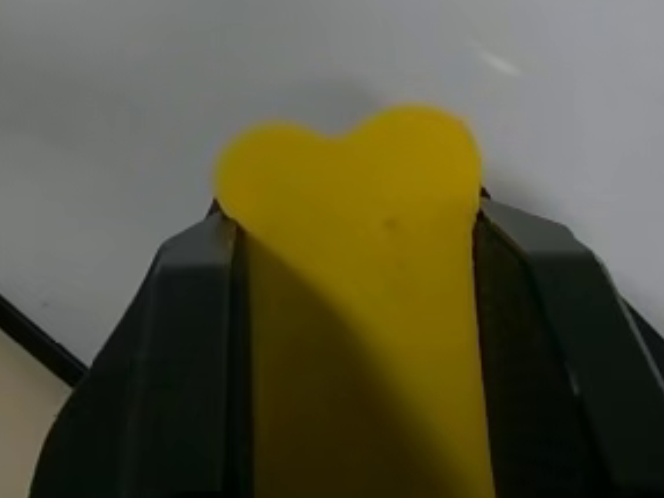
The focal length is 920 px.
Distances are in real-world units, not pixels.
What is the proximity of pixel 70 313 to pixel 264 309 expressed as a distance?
51 mm

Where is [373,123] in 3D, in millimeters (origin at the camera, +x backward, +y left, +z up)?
(-95, -4, 13)

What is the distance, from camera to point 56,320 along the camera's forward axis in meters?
0.132

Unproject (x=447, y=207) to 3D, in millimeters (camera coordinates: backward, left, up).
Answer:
(-94, -12, 4)

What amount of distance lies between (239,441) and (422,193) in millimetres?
35

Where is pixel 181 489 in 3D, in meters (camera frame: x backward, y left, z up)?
(-0.063, 0.010, -0.016)

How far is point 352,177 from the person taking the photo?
0.307 ft

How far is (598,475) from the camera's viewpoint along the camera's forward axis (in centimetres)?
6.7

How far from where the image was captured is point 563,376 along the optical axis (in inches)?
2.81

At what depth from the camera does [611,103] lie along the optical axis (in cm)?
11.4

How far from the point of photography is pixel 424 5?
117mm

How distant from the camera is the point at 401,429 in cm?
9.0

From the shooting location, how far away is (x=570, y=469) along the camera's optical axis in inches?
2.79

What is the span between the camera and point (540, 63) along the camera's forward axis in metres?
0.115

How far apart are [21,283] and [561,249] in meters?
0.083

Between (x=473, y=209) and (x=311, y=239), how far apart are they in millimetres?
17
